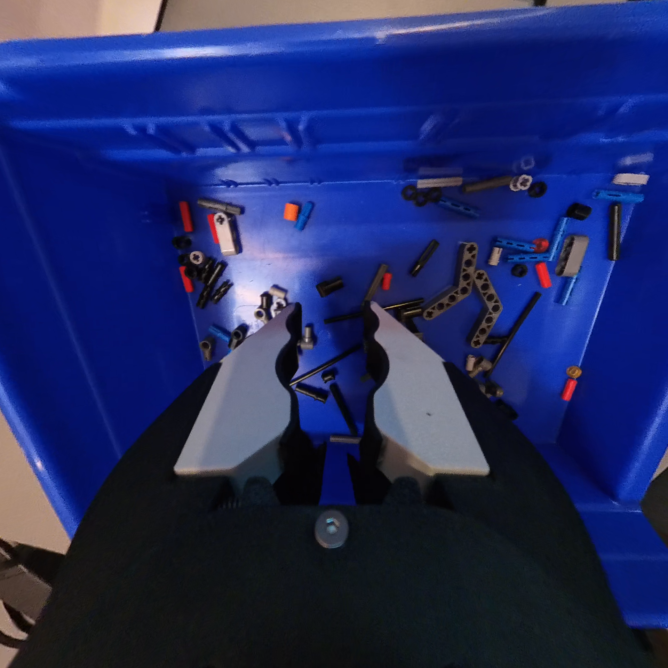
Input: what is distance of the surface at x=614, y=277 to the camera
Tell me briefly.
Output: The depth is 6.6 inches.
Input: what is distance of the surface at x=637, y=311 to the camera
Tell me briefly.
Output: The depth is 6.2 inches.
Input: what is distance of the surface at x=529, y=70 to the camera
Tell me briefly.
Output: The depth is 2.6 inches.
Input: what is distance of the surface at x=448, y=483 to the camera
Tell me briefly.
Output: The depth is 2.4 inches.
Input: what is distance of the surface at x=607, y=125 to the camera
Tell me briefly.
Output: The depth is 3.7 inches.
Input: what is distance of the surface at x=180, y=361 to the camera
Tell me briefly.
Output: The depth is 6.8 inches.
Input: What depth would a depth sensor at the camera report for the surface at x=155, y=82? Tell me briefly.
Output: Estimated at 2.6 inches.
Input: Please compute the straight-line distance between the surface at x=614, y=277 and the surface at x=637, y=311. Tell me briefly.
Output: Straight line: 1.0 inches.
